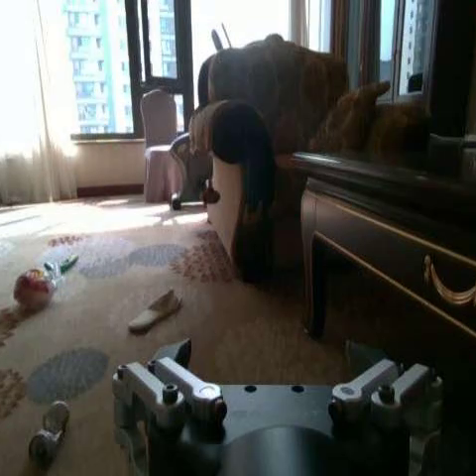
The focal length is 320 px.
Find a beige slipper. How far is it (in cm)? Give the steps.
Position in the image: (169, 302)
Endpoints: (128, 330), (177, 297)
Apparent size = sqrt((177 - 128)**2 + (330 - 297)**2) = 59 px
Real size ~ 23.2 cm
Depth = focal length * real size / apparent size = 320 * 23.2 / 59 = 125.8 cm
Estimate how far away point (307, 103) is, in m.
2.083
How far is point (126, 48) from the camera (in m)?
3.695
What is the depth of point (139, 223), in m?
2.609
